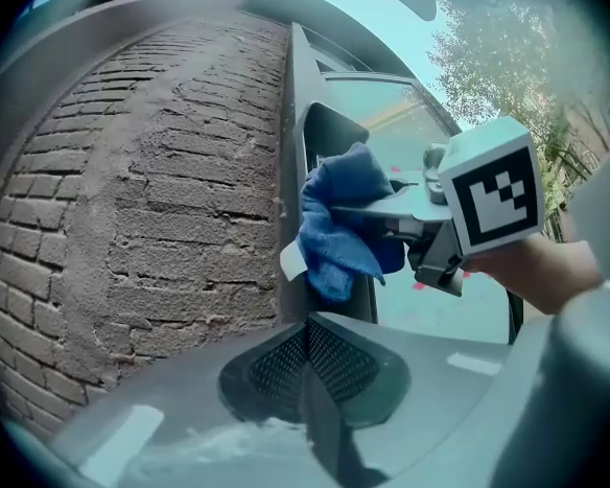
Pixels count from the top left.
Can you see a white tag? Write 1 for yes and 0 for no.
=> 1
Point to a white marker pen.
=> Not visible.
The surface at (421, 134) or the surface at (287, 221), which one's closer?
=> The surface at (287, 221).
